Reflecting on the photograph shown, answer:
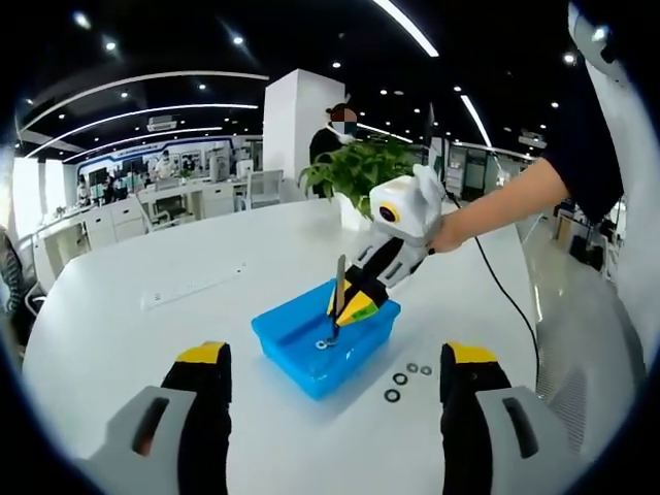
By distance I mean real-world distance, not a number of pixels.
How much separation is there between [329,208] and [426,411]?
101.6cm

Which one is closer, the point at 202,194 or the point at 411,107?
the point at 202,194

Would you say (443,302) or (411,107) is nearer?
(443,302)

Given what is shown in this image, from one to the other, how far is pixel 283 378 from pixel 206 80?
15.548 feet

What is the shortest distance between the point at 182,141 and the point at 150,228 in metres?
4.705

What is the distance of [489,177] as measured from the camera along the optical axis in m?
4.368

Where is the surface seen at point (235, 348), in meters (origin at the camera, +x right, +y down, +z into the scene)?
(-0.136, 0.138, 0.257)

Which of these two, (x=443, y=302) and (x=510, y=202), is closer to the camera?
(x=510, y=202)

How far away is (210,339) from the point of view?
26.2cm

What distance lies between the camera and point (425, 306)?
0.361 meters

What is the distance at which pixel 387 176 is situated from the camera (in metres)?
0.627

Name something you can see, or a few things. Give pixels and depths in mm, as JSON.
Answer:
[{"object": "plant", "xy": [361, 164], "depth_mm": 613}, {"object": "container", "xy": [299, 356], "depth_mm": 255}, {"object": "tweezers", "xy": [339, 283], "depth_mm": 243}]

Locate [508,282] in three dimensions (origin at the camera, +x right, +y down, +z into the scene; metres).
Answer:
(0.453, 0.088, 0.426)

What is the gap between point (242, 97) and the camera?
3615mm

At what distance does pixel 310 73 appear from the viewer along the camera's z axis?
8.624ft

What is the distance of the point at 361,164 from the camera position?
613 mm

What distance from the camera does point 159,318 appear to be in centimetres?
27.7

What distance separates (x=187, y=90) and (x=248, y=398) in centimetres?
507.7
